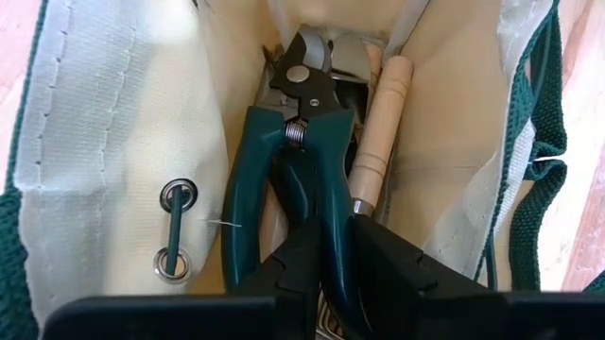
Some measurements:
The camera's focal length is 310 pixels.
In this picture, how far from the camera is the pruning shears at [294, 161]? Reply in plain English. It's roughly 5.0 inches from the lens.
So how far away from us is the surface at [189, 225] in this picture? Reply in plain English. It's roughly 3.5 inches from the lens.
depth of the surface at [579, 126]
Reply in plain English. Somewhere near 8.3 inches.
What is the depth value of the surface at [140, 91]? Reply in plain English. It's 3.0 inches away.
